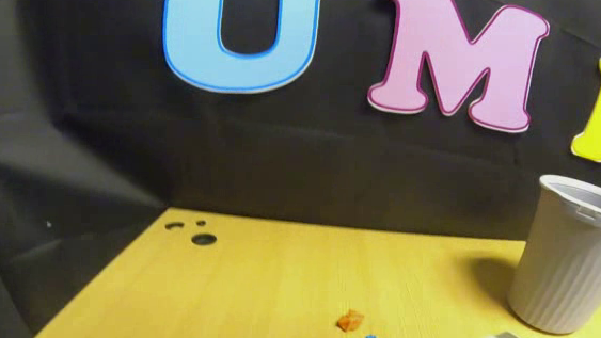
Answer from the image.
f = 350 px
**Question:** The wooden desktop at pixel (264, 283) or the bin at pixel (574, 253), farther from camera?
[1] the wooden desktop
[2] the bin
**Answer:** 1

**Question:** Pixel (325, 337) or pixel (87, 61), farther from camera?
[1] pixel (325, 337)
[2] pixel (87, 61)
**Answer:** 2

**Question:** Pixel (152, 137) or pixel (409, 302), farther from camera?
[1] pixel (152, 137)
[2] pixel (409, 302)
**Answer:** 1

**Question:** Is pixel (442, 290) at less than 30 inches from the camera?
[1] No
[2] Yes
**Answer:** 2

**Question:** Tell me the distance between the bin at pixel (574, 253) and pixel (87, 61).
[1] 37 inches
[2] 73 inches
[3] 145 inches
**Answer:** 1

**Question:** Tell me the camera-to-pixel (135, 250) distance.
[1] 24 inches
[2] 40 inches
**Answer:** 1

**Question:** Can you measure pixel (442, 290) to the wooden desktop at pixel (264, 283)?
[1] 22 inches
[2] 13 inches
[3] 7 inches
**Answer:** 2

